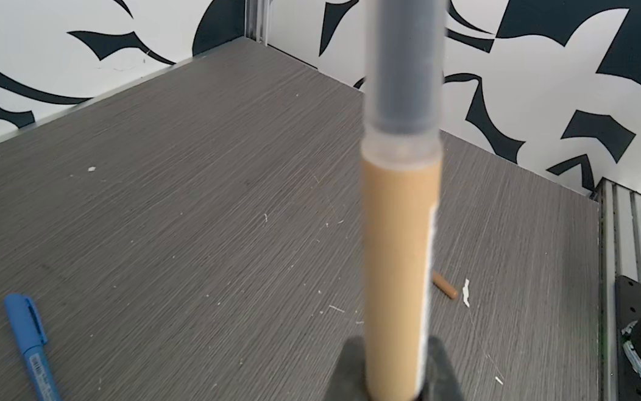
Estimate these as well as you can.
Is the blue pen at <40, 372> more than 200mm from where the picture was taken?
yes
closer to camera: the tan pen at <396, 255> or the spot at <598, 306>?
tan pen at <396, 255>
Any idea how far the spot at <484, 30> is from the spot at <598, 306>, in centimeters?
41.5
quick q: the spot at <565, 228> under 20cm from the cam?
no
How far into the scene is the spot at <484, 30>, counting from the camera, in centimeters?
61.4
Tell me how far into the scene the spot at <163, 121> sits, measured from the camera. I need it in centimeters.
61.1
